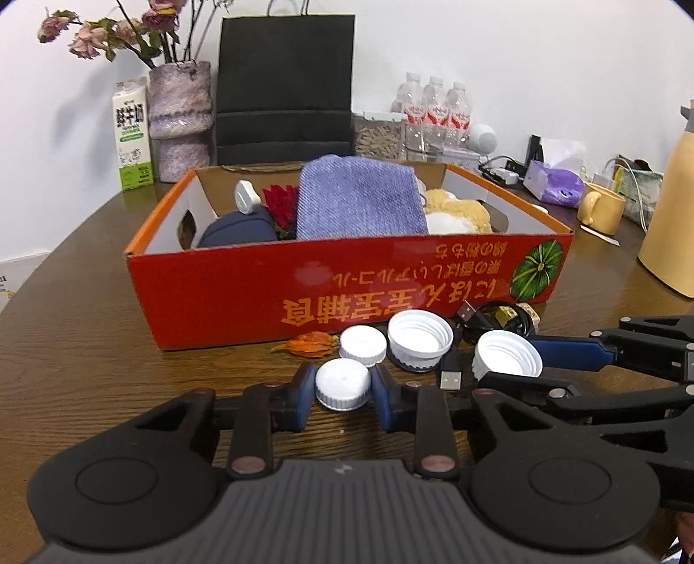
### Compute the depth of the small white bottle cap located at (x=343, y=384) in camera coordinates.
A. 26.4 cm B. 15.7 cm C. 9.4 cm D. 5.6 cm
B

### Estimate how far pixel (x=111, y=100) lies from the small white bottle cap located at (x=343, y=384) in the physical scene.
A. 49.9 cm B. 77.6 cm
B

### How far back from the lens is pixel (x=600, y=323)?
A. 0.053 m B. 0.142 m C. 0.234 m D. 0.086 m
C

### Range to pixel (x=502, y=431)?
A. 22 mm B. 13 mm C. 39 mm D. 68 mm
D

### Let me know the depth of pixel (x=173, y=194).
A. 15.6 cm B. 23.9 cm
B

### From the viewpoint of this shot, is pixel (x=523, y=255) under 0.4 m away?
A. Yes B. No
A

